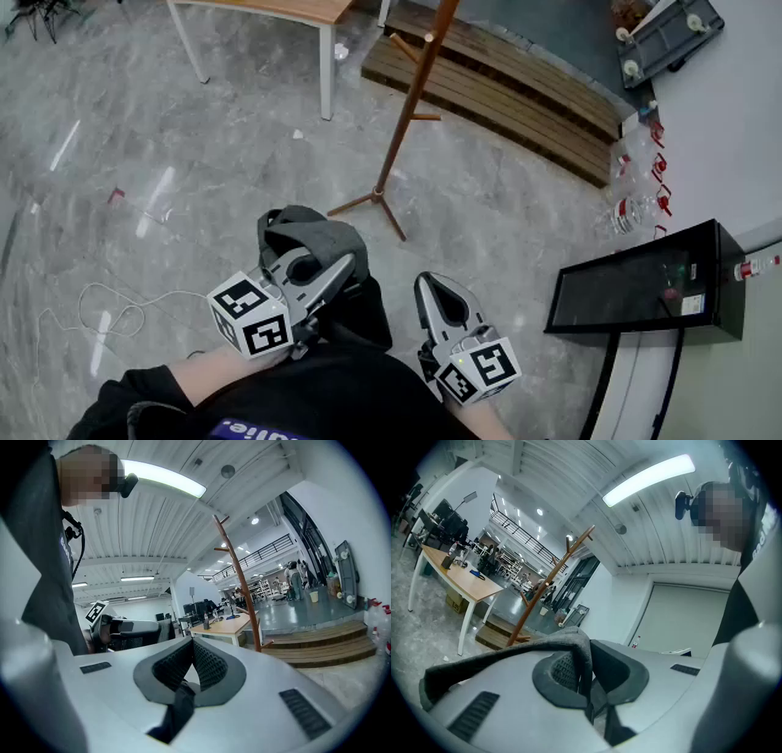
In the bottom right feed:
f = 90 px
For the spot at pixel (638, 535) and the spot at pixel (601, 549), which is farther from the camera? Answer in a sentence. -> Of the pair the spot at pixel (638, 535) and the spot at pixel (601, 549), the one farther out is the spot at pixel (601, 549).
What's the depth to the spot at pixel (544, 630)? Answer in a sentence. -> The picture puts the spot at pixel (544, 630) at a depth of 209 cm.
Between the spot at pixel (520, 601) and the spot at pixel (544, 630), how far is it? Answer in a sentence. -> distance from the spot at pixel (544, 630) to the spot at pixel (520, 601) is roughly 192 cm
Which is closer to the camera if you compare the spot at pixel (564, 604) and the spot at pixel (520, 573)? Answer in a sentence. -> Of the two, the spot at pixel (564, 604) and the spot at pixel (520, 573), the one nearest the camera is the spot at pixel (564, 604).
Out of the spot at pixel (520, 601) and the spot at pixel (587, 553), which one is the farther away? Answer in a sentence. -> Between the spot at pixel (520, 601) and the spot at pixel (587, 553), the more distant from the lens is the spot at pixel (587, 553).
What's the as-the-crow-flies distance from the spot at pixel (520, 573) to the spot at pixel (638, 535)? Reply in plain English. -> Straight-line distance, the spot at pixel (520, 573) to the spot at pixel (638, 535): 809 cm.
